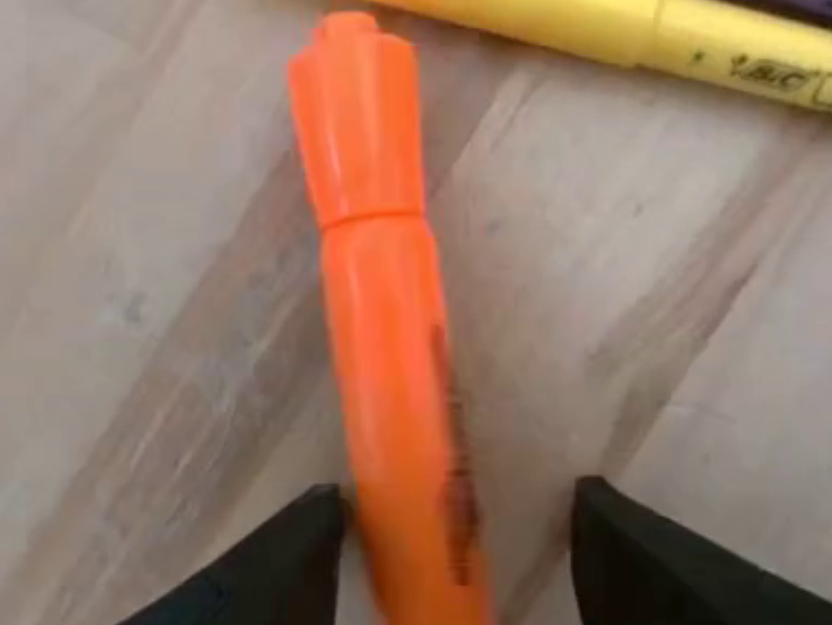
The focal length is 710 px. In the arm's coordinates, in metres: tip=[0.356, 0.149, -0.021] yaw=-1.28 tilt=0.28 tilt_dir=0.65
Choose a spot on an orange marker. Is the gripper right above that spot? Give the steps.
Orange marker: pixel (408, 408)
Going straight down, the gripper lands at: (445, 507)
Error right in the picture: about -0.004 m
Error up in the picture: about 0.018 m
Picture right, in the arm's axes = (cos(yaw), sin(yaw)) = (cos(-1.28), sin(-1.28)) = (0.287, -0.958)
Picture up, in the arm's axes = (-sin(yaw), cos(yaw)) = (0.958, 0.287)
Move = error right * picture right + error up * picture up = -0.004 * (0.287, -0.958) + 0.018 * (0.958, 0.287) = (0.016, 0.009) m
New position = tip + move = (0.356, 0.149) + (0.016, 0.009) = (0.372, 0.158) m
Distance to move = sqrt(0.016^2 + 0.009^2) = 0.018 m
Lined up (within 0.02 m)? 0.018 < 0.02, so yes
